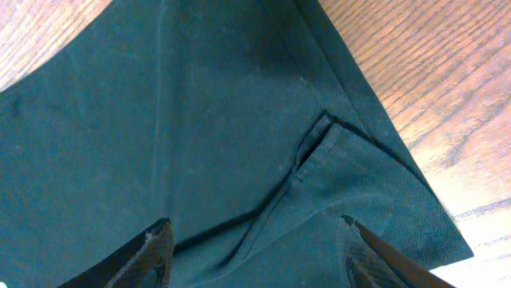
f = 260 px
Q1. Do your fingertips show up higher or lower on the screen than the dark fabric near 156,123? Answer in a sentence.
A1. In the 2D image, the fingertips appear lower than the dark fabric near 156,123.

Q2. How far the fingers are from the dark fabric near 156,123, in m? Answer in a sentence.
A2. Right now, the dark fabric near 156,123 is 0.160 m from the gripper tips.

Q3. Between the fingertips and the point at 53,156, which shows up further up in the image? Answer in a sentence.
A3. In the image, the point at 53,156 appears further up.

